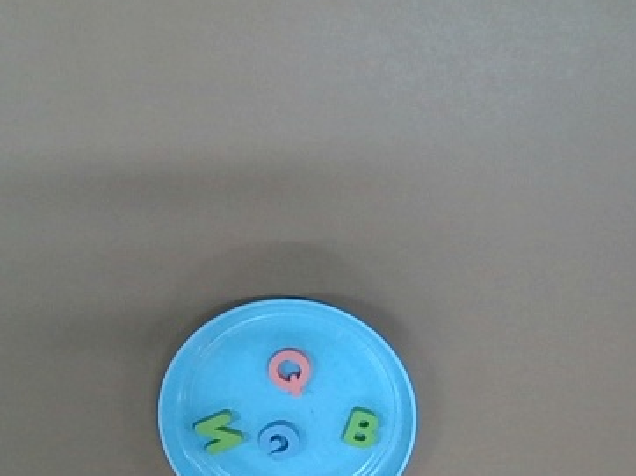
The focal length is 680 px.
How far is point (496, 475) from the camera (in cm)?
56.0
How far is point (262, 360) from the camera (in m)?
0.528
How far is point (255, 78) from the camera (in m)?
0.470
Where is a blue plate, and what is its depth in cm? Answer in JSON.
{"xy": [285, 403], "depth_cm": 53.8}
